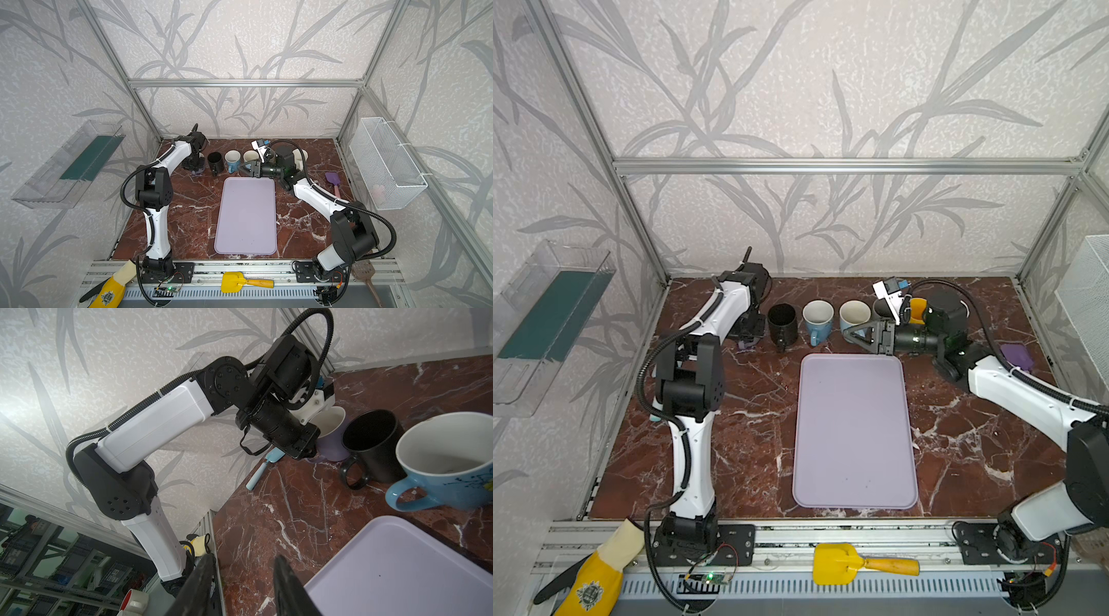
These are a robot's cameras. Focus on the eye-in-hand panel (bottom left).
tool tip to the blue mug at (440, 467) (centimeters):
33
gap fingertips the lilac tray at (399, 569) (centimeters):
28
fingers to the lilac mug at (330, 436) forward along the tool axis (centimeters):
27
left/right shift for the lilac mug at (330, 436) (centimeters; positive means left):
-19
